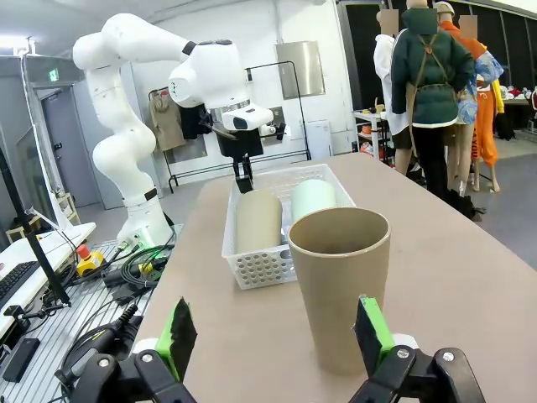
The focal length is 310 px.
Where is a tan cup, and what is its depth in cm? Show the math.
Location: (258, 220)
Edge pixels: (236, 222), (281, 222)
Span in pixels = 281 - 236 = 45 px
Real span ≈ 7.1 cm
Depth = focal length · real span / span in pixels = 310 · 7.1 / 45 = 48.9 cm
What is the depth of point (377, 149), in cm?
284.9
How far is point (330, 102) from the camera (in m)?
3.962
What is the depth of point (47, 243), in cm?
104.1
